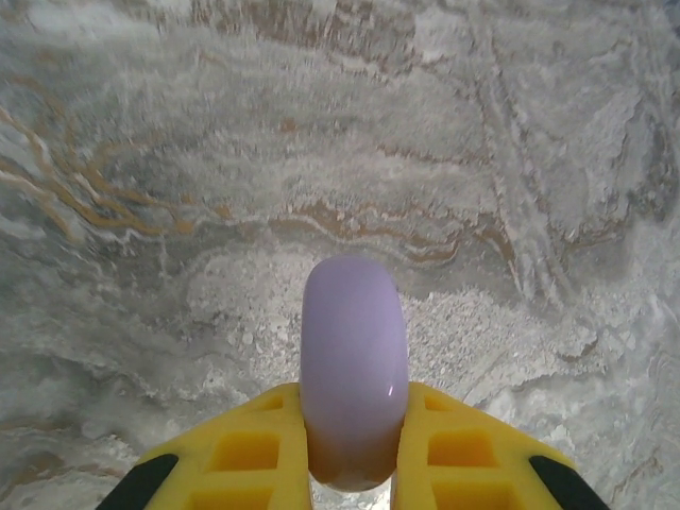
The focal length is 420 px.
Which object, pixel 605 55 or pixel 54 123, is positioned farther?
pixel 605 55

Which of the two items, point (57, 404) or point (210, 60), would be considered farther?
point (210, 60)

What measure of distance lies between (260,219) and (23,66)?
0.292 feet

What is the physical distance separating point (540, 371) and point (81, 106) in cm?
23.3

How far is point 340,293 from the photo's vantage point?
0.239ft

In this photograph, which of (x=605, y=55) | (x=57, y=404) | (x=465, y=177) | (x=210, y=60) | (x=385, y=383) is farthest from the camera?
(x=605, y=55)

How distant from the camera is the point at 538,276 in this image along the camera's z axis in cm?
23.1

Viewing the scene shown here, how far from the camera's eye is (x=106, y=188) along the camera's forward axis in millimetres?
136

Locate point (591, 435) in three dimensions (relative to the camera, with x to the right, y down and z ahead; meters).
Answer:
(0.138, 0.098, 0.224)

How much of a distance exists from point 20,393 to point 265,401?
0.280 feet

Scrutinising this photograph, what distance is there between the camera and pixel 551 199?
0.254 meters

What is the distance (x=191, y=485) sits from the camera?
0.179ft

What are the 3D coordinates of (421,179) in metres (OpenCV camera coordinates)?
(0.041, -0.037, 0.205)

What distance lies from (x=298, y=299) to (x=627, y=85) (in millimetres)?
349

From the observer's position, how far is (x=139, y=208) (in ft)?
0.456

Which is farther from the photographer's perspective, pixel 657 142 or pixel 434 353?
pixel 657 142

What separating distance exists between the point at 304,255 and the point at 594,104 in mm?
272

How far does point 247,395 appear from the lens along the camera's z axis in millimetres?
143

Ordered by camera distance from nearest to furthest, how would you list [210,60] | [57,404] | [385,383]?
[385,383] < [57,404] < [210,60]

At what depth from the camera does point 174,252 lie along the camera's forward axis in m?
0.142

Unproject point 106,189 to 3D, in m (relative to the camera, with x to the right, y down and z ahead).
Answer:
(-0.076, -0.021, 0.136)

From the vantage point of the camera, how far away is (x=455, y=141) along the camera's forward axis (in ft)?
0.731

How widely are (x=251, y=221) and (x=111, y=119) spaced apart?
0.191ft
